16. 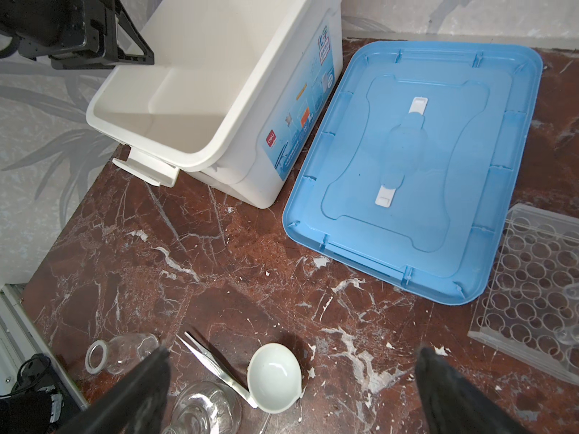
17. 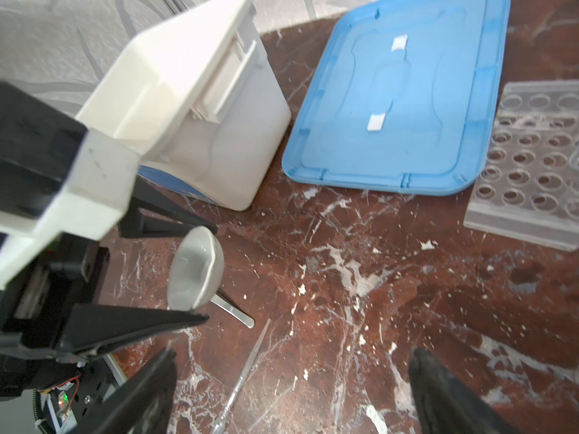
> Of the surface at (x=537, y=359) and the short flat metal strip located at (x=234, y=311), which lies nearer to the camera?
the surface at (x=537, y=359)
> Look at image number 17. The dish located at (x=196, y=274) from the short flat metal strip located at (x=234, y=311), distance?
0.148 m
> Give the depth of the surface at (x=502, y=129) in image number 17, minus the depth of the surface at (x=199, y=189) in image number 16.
-0.212 m
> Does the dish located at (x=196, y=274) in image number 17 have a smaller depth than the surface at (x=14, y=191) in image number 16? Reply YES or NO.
YES
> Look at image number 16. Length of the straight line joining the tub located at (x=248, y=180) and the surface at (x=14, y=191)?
0.552 m
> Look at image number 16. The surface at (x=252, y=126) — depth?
0.257 m
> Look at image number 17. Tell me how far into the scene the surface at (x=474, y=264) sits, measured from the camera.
0.225 m
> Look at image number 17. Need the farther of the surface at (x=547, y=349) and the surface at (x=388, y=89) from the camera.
the surface at (x=388, y=89)
